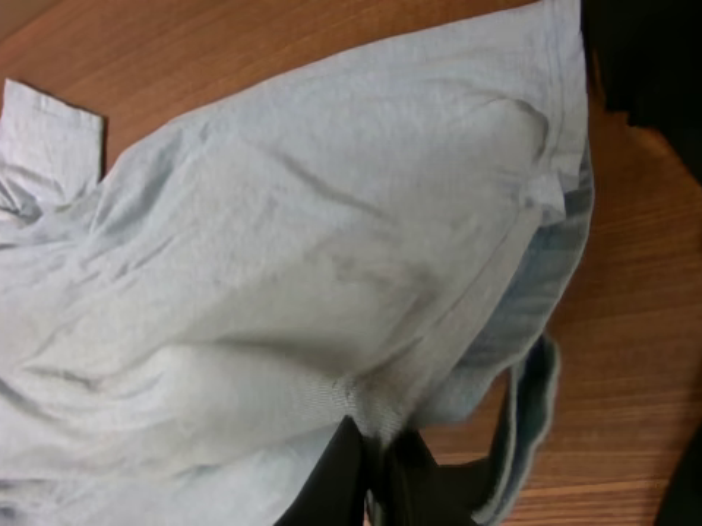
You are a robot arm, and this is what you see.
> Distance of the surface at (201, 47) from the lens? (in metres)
0.400 m.
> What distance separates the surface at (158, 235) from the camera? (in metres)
0.386 m.
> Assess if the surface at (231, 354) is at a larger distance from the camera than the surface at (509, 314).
Yes.
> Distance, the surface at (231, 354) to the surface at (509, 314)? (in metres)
0.197 m.
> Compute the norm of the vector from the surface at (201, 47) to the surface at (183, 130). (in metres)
0.082 m.
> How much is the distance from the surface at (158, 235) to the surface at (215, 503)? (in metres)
0.210 m.
